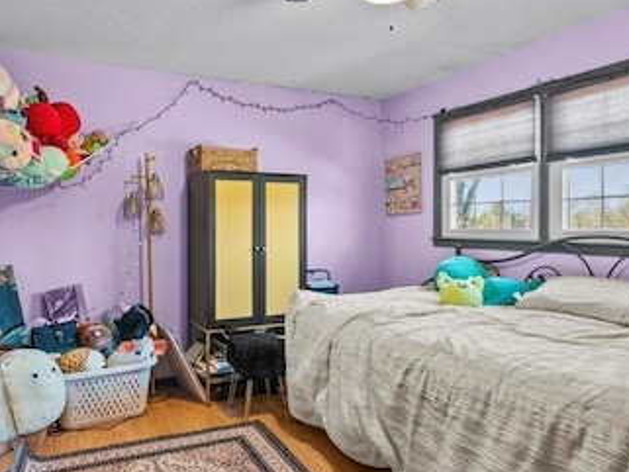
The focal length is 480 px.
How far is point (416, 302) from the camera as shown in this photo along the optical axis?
3.04 m

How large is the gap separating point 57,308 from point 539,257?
331 centimetres

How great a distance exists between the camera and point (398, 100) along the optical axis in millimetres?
4552

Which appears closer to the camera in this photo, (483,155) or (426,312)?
(426,312)

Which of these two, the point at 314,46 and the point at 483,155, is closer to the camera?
the point at 314,46

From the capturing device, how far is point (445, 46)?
3.39m

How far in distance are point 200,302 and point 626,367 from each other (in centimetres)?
253

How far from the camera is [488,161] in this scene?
378 cm

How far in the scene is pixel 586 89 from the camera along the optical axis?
10.6 ft

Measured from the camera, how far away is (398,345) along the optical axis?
2.23m

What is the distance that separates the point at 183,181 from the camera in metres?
3.68

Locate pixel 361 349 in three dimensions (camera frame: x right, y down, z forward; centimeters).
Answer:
(21, 56, 242)

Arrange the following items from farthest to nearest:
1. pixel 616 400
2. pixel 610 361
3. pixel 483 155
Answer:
pixel 483 155
pixel 610 361
pixel 616 400

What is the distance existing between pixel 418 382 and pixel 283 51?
2330mm

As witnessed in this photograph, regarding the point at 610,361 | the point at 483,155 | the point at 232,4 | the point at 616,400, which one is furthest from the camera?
the point at 483,155

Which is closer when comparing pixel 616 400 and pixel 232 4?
pixel 616 400

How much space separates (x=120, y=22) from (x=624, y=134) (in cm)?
298

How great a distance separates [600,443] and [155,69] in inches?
133

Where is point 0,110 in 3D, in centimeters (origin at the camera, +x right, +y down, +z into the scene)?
(-177, -70, 250)

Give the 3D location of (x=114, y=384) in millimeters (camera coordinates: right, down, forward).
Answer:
(-1262, 933, 2873)

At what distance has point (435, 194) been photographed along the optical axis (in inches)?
163

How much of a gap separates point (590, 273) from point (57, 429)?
3.38m

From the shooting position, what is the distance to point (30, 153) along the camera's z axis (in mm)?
2494
